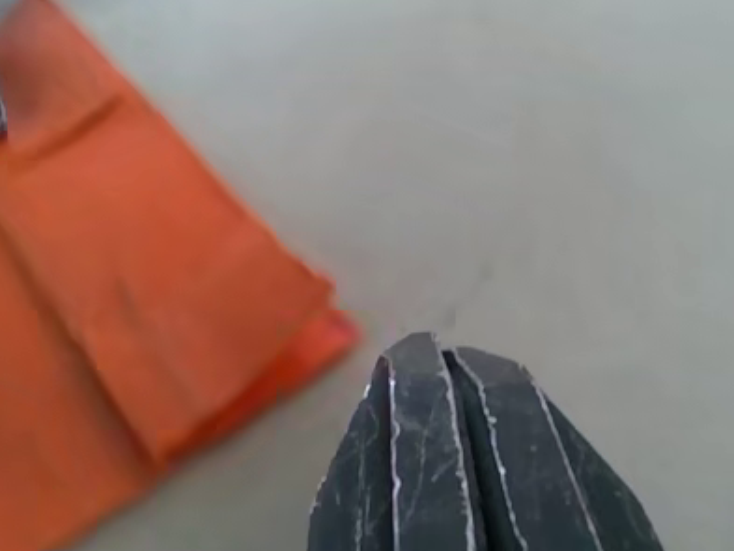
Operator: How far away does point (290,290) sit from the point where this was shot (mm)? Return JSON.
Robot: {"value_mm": 126}
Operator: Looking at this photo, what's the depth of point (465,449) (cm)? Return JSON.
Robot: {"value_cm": 6.9}
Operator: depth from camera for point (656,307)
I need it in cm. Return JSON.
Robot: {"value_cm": 12.0}
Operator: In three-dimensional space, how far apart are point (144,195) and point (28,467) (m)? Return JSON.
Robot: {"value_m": 0.056}
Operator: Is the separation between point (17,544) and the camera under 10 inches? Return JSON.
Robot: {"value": true}
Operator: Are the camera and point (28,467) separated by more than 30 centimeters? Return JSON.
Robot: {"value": false}
